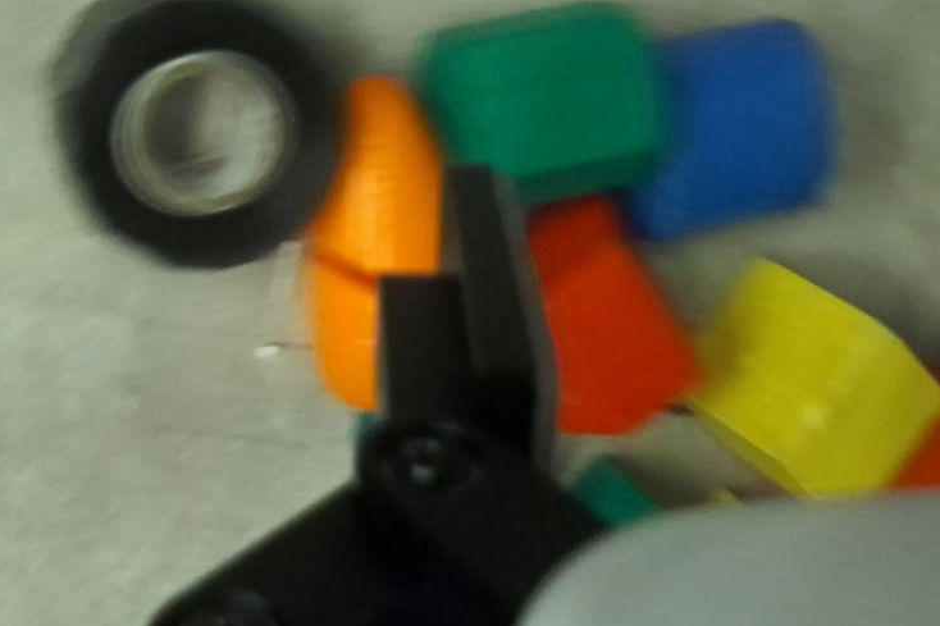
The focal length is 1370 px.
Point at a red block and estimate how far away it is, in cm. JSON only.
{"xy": [614, 321], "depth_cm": 29.0}
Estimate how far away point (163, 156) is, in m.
0.264
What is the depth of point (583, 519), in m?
0.100
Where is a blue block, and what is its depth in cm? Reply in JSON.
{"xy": [748, 129], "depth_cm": 29.1}
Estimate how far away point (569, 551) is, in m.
0.088
